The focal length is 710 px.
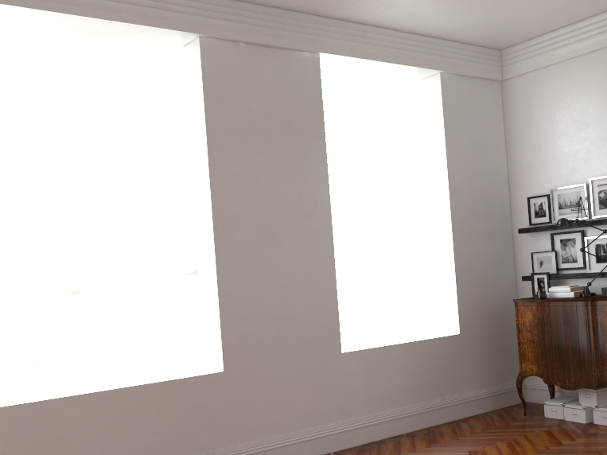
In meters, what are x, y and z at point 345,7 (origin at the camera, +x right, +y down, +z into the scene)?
(0.37, -1.97, 6.52)

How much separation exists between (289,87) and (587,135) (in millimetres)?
3210

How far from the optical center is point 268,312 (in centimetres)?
604

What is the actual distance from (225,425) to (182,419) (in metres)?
0.40

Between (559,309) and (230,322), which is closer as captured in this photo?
(230,322)

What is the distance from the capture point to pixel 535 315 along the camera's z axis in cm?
721

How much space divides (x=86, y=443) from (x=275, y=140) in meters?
2.99

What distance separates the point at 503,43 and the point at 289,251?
366 cm

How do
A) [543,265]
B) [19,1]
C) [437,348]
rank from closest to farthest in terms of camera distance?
1. [19,1]
2. [437,348]
3. [543,265]

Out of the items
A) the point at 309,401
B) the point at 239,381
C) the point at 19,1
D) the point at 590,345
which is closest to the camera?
the point at 19,1

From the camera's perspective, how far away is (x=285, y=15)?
21.0 feet

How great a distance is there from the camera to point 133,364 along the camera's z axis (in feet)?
59.3

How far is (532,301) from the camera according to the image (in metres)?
7.23

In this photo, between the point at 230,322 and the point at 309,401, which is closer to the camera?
the point at 230,322

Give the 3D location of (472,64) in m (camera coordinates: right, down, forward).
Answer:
(1.83, -1.77, 7.93)

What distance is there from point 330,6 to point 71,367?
14.8 metres

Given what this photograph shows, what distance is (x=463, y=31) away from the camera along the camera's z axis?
7496 mm

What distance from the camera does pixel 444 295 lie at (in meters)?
7.65

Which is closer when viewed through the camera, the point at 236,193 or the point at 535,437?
the point at 236,193

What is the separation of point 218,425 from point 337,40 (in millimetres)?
3682

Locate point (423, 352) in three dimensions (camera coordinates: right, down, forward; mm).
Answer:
(1211, 1267, 7140)

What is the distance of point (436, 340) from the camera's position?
23.8 ft

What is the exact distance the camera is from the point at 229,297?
19.1 feet
